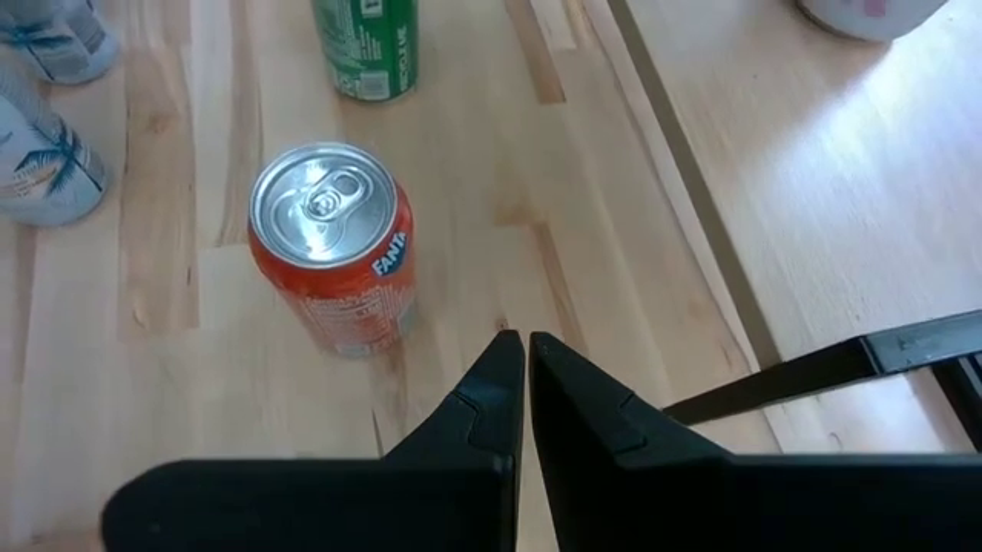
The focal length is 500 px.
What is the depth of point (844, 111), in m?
0.206
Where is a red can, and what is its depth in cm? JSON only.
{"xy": [329, 209], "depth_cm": 18.8}
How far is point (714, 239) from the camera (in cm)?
18.1
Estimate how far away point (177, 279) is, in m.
0.291
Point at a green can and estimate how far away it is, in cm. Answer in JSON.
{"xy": [370, 28], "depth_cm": 29.0}
